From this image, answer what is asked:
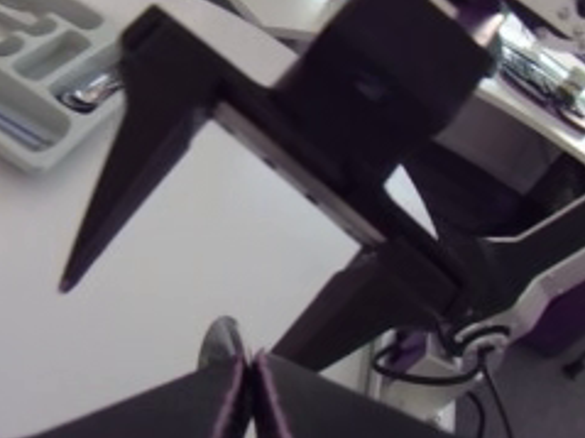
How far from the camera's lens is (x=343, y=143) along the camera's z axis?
7.33 inches

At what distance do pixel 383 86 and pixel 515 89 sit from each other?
140.9 cm

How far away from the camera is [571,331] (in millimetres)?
1743

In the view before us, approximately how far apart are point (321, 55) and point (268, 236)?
0.426 m

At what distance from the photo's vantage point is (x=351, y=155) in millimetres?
188

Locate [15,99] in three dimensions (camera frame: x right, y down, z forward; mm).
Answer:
(-285, -126, 516)

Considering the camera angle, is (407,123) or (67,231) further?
(67,231)

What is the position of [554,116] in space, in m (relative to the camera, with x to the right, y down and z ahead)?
(0.731, -0.284, 1.407)

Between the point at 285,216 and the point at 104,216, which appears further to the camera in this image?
the point at 285,216

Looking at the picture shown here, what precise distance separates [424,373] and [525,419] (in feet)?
4.745

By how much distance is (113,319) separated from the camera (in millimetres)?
431

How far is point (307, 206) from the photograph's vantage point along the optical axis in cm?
63.8

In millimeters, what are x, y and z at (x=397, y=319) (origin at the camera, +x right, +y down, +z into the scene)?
(39, 37, 202)

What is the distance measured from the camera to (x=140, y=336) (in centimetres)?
43.2

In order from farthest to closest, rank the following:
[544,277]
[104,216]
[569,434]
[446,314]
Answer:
[569,434] > [544,277] > [446,314] > [104,216]

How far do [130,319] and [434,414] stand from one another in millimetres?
273

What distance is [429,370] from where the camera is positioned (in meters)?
0.433

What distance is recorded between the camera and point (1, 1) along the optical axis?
64.5 cm

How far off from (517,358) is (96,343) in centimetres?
172.8

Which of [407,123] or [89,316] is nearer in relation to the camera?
[407,123]

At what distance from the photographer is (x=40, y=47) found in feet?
1.825

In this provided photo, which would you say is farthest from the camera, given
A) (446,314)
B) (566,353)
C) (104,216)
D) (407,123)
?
(566,353)

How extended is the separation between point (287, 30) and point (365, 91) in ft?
2.877
